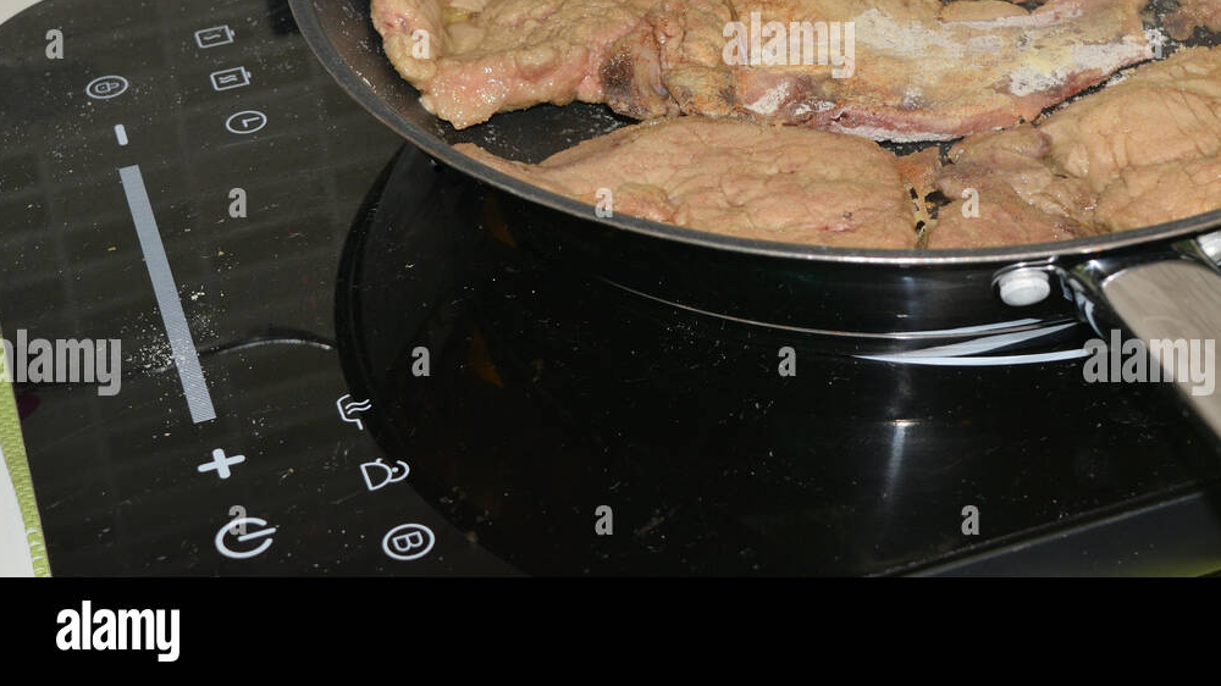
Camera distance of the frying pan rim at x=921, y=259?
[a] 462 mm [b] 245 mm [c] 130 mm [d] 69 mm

a

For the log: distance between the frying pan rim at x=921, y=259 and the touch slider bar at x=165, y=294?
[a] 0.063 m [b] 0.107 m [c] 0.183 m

c

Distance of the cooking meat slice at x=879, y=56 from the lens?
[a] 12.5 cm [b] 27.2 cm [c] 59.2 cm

c

